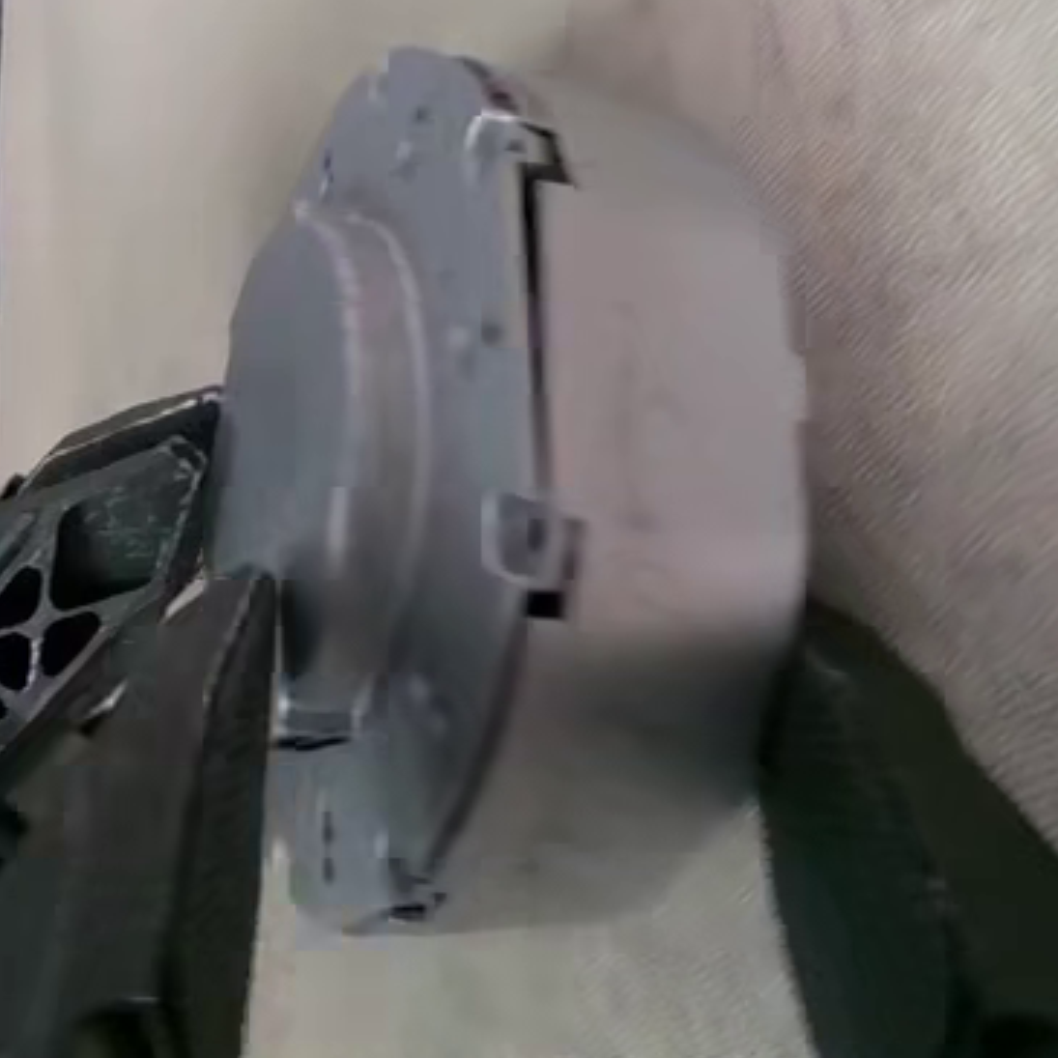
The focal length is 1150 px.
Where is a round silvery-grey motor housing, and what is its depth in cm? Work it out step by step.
Pixel: (508, 453)
Edges: (508, 76), (508, 920)
Size in the image = 920 - 76 = 844 px
Physical size ≈ 6.6 cm
Depth = focal length · physical size / size in the image = 1150 · 6.6 / 844 = 9.0 cm
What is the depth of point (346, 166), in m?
0.110
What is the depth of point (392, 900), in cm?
9.5
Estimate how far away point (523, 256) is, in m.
0.080
